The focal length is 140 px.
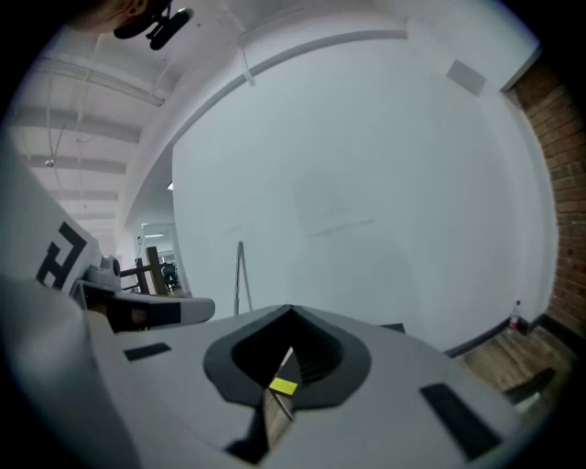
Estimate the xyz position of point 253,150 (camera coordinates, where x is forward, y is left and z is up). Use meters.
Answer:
(0.692, 0.226, 0.467)

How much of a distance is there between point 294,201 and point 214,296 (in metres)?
0.839

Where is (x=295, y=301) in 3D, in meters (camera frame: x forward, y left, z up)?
(0.648, -0.009, -0.338)

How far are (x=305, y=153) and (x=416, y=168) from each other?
0.493 meters

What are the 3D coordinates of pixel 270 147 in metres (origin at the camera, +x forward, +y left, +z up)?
(0.655, 0.121, 0.453)

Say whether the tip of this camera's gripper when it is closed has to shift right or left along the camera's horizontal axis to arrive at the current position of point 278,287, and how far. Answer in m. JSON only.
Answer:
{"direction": "left", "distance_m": 0.068}

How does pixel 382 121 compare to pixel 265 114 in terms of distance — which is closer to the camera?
pixel 382 121

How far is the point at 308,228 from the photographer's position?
61.2 cm

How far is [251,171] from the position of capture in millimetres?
703

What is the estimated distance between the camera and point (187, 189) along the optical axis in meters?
0.914

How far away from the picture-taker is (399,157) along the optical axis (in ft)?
1.480

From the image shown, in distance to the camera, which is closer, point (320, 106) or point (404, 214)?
point (404, 214)

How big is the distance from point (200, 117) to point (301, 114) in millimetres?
1001

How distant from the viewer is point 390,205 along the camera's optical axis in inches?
19.04

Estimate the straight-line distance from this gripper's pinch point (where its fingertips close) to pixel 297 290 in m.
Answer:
0.582

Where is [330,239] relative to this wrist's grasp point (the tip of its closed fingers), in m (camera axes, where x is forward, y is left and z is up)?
(0.472, -0.163, 0.029)

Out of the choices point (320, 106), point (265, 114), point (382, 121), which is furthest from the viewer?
point (265, 114)

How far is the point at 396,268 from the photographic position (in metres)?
0.483

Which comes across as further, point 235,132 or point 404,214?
point 235,132

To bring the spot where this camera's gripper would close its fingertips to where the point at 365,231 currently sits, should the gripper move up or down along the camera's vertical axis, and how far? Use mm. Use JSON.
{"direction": "up", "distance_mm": 64}

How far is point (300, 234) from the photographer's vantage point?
24.59 inches

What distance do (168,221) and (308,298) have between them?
4.410m

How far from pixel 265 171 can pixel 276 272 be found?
20.48 inches

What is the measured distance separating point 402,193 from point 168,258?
19.826 feet

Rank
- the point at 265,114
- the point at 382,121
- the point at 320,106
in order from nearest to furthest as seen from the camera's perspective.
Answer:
the point at 382,121 < the point at 320,106 < the point at 265,114

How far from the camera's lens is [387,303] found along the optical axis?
1.623 ft

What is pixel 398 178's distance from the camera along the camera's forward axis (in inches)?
18.21
